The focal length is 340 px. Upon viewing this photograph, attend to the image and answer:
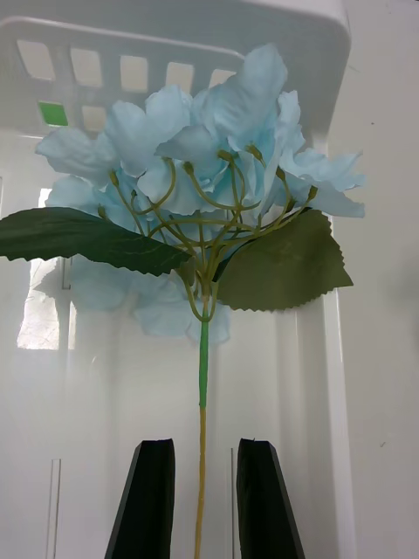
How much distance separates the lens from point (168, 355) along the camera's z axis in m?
0.232

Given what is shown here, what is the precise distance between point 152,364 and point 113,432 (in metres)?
0.048

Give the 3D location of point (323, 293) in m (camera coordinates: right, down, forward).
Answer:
(0.077, 0.009, 0.227)

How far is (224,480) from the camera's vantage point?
22.5 cm

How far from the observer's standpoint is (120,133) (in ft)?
0.532

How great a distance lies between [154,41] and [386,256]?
233 millimetres

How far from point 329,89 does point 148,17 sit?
0.112 metres

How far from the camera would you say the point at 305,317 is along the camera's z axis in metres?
0.246

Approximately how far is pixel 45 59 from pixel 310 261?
0.197m

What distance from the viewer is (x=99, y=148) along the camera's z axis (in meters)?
0.177

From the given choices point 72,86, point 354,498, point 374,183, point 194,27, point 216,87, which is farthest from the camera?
point 374,183

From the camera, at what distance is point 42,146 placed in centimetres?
18.2

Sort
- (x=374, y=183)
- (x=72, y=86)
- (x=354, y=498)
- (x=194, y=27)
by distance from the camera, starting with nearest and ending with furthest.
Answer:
(x=194, y=27) < (x=72, y=86) < (x=354, y=498) < (x=374, y=183)

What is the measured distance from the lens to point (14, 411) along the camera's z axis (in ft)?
0.676

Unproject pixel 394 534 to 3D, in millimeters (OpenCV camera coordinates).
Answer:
(136, 185, 247)

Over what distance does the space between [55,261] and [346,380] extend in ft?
0.752

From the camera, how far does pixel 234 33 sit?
17.1 cm

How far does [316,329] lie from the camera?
23.3 centimetres

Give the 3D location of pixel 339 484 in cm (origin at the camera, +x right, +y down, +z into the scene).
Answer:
(8.0, 12.5, 20.7)

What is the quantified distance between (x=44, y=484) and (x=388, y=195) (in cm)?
33.6

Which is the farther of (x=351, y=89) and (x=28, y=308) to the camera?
(x=351, y=89)

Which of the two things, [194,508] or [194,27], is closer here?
[194,27]

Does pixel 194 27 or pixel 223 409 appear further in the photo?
pixel 223 409
